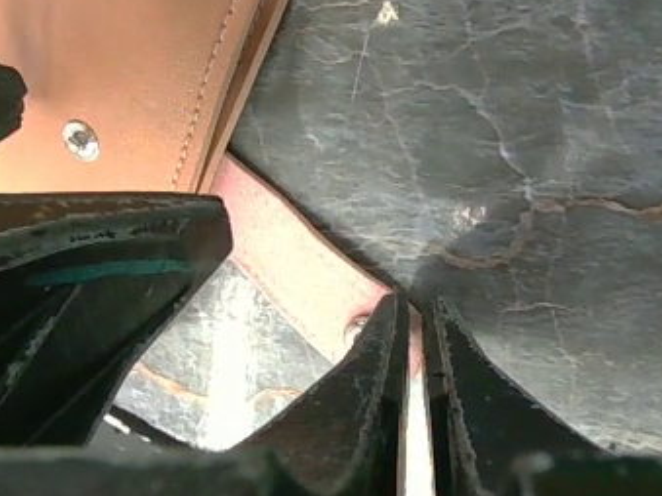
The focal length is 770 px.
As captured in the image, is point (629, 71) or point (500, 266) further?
point (500, 266)

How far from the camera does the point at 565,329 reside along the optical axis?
138mm

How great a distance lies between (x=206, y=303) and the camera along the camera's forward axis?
7.38 inches

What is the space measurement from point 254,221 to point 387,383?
2.90 inches

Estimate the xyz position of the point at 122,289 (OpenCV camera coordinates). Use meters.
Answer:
(-0.029, 0.006, 0.114)

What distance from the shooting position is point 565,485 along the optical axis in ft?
0.11

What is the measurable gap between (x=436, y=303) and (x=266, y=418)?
2.70 inches

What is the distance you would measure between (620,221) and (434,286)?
4.0 centimetres

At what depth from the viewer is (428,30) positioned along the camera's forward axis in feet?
0.43

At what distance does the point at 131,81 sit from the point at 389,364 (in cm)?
7.8

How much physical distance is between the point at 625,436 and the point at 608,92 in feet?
0.21

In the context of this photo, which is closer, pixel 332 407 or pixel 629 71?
pixel 332 407

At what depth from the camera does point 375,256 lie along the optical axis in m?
0.16

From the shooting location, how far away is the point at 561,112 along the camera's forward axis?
0.12m

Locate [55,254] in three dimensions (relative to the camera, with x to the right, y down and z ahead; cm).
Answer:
(-3.4, 0.1, 9.9)

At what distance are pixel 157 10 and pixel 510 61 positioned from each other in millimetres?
64

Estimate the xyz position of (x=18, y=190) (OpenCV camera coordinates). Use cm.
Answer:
(-6.6, -1.3, 17.3)

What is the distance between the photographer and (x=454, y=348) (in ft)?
0.37

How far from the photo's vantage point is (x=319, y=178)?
0.16 meters

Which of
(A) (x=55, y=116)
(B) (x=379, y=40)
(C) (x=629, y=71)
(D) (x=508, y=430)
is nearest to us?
(D) (x=508, y=430)

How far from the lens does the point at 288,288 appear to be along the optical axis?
0.558ft

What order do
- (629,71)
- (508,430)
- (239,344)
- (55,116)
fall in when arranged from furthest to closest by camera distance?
(239,344), (55,116), (629,71), (508,430)

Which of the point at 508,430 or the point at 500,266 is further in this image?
the point at 500,266
